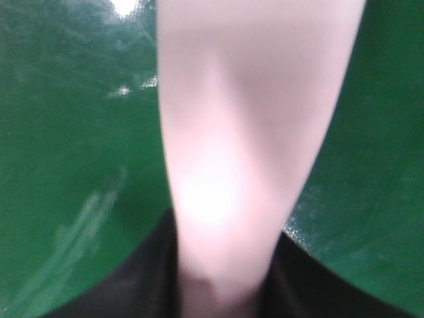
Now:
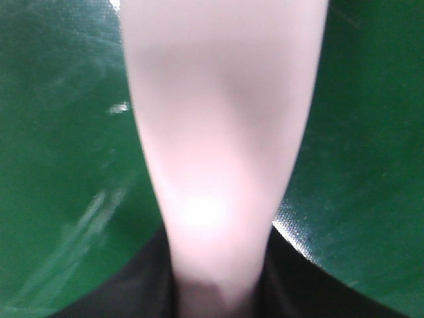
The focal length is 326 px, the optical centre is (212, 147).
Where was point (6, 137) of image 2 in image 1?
[12, 197]
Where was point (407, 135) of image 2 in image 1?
[363, 201]
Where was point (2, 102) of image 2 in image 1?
[9, 169]
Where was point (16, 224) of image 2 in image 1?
[20, 267]
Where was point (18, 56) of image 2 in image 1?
[23, 133]
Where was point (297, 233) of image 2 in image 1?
hidden
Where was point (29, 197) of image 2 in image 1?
[32, 246]
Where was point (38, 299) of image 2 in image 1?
out of view
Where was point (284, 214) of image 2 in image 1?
hidden
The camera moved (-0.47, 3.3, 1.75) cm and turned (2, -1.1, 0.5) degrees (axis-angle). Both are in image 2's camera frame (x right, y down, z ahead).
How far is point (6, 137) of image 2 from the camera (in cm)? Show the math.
Same point in image 1: (12, 197)
Lens distortion: small
Corrected for the turn = (12, 197) rotated by (-2, 1.1, -0.5) degrees = (20, 210)
Shift in y = 210 - 137 = 73 px
Pixels from centre = 210 - 147 = 63 px
Depth = (focal length * move down - pixels from centre * move ahead) / shift = (326 * 3.3 - 63 * 1.75) / 73 = (1075.8 - 110.25) / 73 = 965.55 / 73 = 13.2 cm
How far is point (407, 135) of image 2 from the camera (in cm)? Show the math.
Same point in image 1: (363, 201)
Lens distortion: small
Corrected for the turn = (363, 201) rotated by (-2, 1.1, -0.5) degrees = (372, 212)
Shift in y = 212 - 135 = 77 px
Pixels from centre = 212 - 147 = 65 px
Depth = (focal length * move down - pixels from centre * move ahead) / shift = (326 * 3.3 - 65 * 1.75) / 77 = (1075.8 - 113.75) / 77 = 962.05 / 77 = 12.5 cm
